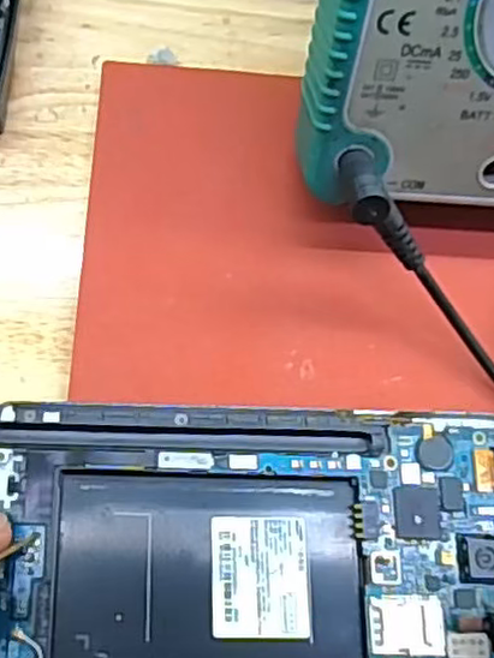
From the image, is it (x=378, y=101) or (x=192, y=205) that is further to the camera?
(x=192, y=205)

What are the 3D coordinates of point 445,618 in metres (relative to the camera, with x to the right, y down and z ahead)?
(0.050, 0.074, 0.208)

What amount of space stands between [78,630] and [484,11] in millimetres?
183

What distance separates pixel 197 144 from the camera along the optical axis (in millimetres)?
246

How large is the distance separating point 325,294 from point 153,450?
7.0cm

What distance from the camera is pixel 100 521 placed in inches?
8.14

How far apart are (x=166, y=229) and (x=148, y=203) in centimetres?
1.0

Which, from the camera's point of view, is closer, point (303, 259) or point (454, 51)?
point (454, 51)

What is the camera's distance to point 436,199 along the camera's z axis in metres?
0.227

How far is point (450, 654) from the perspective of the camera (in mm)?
206

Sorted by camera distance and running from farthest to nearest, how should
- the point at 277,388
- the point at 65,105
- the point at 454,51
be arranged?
the point at 65,105
the point at 277,388
the point at 454,51

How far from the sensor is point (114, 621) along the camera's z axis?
0.201 metres

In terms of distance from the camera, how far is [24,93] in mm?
252

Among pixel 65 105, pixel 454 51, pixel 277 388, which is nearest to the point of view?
pixel 454 51

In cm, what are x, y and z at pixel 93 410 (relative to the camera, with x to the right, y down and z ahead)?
(-4.3, 2.3, 21.3)

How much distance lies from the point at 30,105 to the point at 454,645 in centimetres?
20.3

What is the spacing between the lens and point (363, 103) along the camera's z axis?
205 mm

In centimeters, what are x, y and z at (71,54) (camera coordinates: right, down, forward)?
(-6.0, -9.4, 25.8)

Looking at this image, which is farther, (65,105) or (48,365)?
(65,105)

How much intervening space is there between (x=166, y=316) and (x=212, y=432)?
37mm

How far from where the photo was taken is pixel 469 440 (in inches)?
8.80

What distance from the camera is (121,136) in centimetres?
24.2
